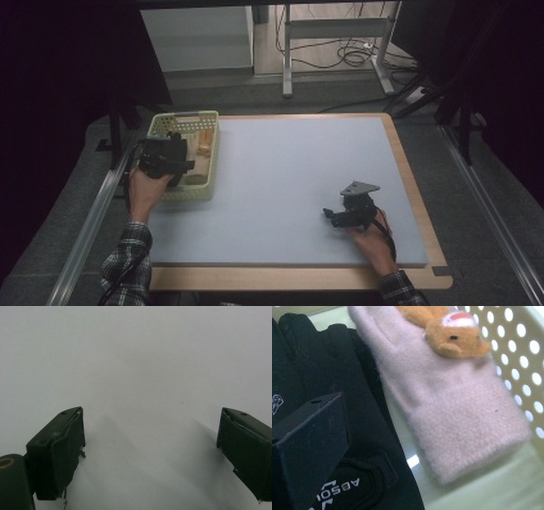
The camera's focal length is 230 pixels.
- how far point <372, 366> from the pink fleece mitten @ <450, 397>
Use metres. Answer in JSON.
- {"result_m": 0.077}
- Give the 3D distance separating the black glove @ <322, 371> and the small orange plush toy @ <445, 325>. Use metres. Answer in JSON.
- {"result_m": 0.094}
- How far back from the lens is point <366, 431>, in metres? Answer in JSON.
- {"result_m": 0.157}
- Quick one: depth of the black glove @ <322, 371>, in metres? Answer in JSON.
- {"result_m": 0.177}
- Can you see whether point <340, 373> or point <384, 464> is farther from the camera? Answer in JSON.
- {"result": "point <340, 373>"}
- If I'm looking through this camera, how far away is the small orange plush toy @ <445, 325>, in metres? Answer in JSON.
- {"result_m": 0.160}
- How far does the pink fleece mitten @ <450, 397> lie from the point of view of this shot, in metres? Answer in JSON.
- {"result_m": 0.157}
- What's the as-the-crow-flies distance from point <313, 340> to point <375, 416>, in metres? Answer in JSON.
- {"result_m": 0.082}
